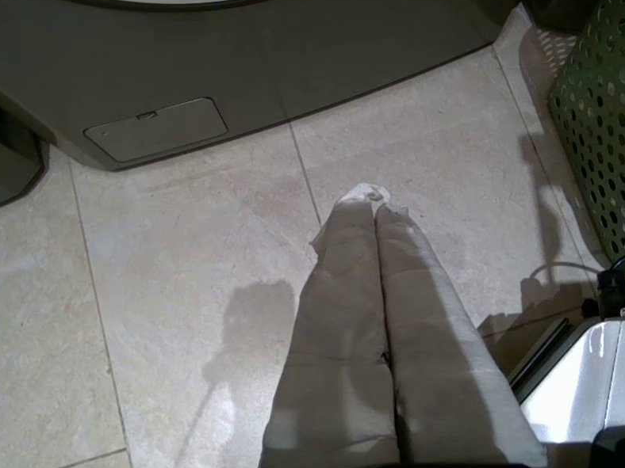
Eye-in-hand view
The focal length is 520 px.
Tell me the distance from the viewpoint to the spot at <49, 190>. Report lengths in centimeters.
~77.0 cm
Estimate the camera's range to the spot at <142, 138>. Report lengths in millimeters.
~681 mm
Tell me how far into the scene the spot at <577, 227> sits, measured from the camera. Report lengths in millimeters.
~733 mm
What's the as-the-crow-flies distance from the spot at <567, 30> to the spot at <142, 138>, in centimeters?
~65.5 cm
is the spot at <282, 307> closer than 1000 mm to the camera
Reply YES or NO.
YES
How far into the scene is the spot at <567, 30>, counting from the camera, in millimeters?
~788 mm
